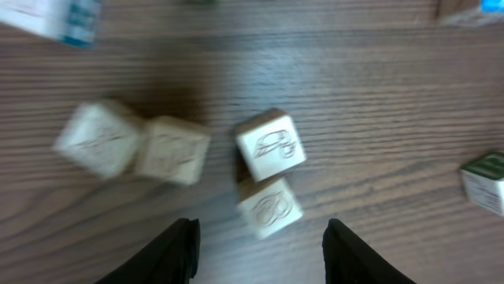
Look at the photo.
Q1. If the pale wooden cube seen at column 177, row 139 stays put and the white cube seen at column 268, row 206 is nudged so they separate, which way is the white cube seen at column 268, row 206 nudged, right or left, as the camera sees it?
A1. Right.

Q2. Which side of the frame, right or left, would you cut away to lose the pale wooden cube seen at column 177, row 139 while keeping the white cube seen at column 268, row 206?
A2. Left.

